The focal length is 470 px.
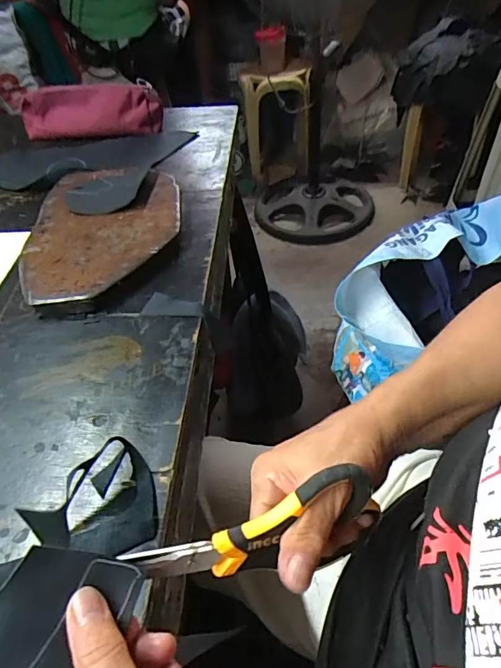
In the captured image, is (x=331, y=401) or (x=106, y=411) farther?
(x=331, y=401)

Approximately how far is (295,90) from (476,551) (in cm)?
187.6

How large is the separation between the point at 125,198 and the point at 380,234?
1.359 meters

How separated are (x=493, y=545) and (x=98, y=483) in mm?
251

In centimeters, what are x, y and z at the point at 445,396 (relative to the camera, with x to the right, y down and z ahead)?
(13.0, 4.2, 31.2)

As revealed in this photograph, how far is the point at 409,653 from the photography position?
244mm

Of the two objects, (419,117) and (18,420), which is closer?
(18,420)

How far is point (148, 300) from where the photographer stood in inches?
18.59

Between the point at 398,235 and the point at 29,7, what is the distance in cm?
240.4

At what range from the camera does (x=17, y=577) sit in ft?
0.712

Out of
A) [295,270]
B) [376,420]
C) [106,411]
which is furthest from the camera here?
[295,270]

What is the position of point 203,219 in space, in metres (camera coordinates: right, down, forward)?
(-0.059, -0.142, 0.579)

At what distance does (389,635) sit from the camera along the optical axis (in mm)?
260

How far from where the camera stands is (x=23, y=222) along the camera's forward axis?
2.004ft

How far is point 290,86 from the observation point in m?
1.764

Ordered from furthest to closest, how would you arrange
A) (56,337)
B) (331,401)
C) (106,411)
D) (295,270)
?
(295,270)
(331,401)
(56,337)
(106,411)

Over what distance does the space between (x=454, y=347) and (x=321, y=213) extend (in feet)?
5.199

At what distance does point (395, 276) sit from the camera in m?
0.644

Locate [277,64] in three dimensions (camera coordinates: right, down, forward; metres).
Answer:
(0.122, -1.226, 2.121)

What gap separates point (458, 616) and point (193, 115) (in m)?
0.813

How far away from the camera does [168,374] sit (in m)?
0.403

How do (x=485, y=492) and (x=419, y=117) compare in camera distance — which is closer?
(x=485, y=492)

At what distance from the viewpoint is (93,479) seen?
334 millimetres
